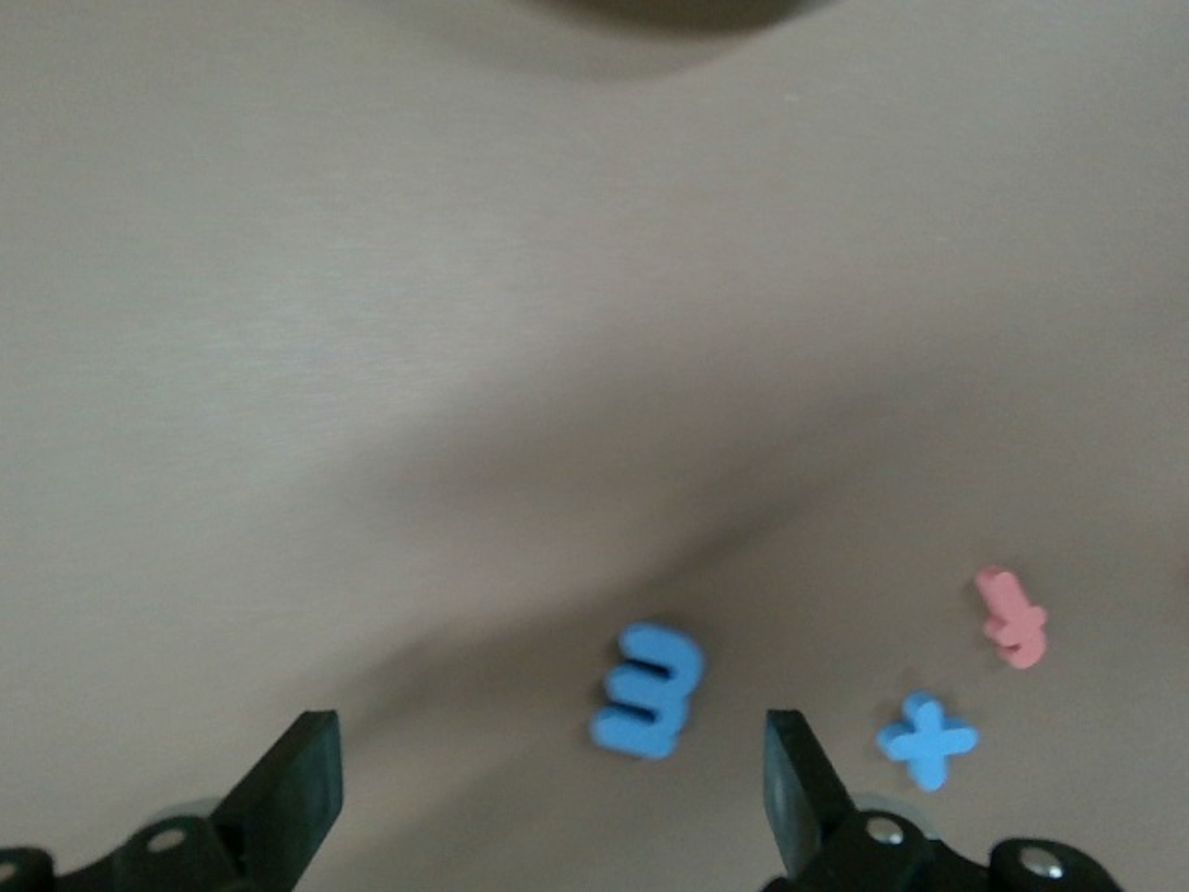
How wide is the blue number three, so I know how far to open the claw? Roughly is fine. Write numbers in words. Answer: one inch
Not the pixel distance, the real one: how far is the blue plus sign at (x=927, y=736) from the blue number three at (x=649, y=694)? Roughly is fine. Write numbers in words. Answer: four inches
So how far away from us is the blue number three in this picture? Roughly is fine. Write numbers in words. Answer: eight inches
